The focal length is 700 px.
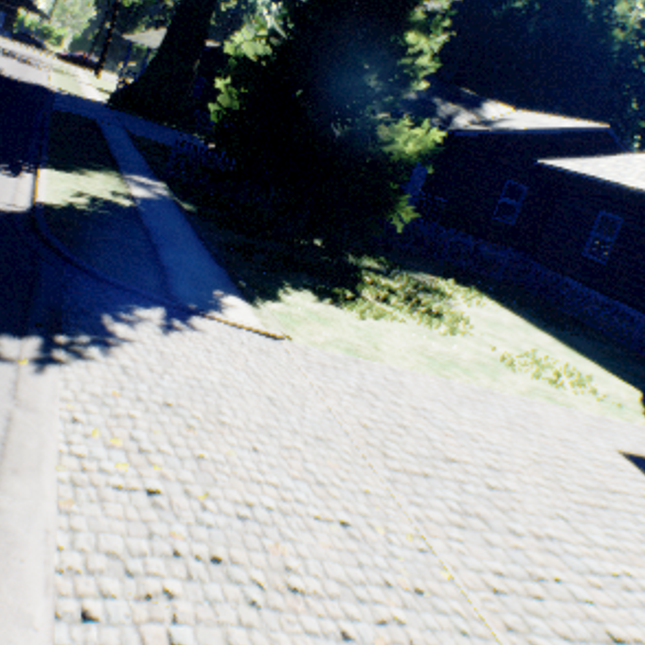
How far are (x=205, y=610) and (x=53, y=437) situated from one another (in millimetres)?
1942

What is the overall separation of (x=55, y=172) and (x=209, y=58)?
39.7 metres

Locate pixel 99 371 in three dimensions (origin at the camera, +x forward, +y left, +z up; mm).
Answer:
(7047, 2209, -448)

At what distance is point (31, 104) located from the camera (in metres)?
26.0

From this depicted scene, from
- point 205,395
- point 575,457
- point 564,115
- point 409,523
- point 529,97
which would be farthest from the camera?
point 564,115

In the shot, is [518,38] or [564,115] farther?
[564,115]

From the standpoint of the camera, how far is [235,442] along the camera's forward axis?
22.2ft

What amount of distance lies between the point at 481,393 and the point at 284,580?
6.92 m

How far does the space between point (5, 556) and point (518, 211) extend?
25352mm

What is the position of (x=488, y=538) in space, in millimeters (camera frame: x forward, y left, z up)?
(7175, -1496, -1891)

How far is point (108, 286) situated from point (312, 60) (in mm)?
8940

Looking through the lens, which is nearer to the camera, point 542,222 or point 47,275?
point 47,275

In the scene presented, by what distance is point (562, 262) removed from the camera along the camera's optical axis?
81.2 ft

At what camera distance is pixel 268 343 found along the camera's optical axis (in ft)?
32.4

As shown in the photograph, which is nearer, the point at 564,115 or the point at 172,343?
the point at 172,343

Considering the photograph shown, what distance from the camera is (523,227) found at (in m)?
27.6

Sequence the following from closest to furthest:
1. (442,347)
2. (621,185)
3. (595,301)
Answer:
(442,347) → (621,185) → (595,301)

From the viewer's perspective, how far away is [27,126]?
67.2 ft

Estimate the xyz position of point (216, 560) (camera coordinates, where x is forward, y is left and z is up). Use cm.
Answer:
(510, 73, -153)

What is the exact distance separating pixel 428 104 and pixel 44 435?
2267cm

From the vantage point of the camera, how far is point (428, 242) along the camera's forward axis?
2660cm

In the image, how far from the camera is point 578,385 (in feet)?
48.0

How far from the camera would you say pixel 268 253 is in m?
15.4
